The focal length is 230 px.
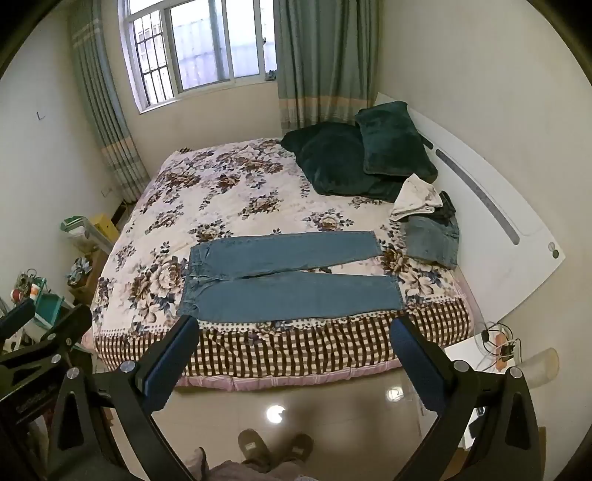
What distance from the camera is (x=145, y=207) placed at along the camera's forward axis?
1.315 metres

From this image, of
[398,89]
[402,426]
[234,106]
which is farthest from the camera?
[234,106]

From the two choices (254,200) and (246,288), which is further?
(254,200)

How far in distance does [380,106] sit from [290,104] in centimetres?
81.8

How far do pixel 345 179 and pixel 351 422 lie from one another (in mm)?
1297

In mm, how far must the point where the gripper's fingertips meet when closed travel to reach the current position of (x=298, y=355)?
668

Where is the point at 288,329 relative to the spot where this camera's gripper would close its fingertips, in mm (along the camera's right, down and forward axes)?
(-21, 243, 652)

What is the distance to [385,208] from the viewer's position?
1.179 m

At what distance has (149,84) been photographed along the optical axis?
5.134 ft

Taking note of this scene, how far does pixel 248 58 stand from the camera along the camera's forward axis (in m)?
1.542

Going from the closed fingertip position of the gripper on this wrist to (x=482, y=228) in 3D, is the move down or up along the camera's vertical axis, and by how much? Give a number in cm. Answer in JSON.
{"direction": "up", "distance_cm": 13.4}

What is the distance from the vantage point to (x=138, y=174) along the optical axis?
2014 millimetres

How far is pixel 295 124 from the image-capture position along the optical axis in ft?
6.130

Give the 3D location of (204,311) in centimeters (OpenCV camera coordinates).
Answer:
(-35.0, 23.9, 82.1)

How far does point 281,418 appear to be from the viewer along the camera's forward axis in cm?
93.4

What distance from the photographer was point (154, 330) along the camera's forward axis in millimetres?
762

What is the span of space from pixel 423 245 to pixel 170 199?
149.3 cm

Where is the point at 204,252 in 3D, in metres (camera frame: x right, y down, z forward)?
(-0.422, 0.011, 1.016)

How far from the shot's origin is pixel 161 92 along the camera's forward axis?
1678 millimetres

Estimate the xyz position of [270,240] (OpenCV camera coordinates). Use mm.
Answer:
(-108, -47, 1049)

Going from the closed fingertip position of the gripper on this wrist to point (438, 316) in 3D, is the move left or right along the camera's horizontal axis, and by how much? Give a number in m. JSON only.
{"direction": "right", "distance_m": 0.581}

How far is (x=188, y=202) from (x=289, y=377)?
1138 millimetres

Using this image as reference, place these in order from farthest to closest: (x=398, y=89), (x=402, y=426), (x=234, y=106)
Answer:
(x=234, y=106) > (x=398, y=89) > (x=402, y=426)

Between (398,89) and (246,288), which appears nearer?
(246,288)

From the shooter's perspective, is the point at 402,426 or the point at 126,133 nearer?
the point at 402,426

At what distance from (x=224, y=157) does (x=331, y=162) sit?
0.918 m

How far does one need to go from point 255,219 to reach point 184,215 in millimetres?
449
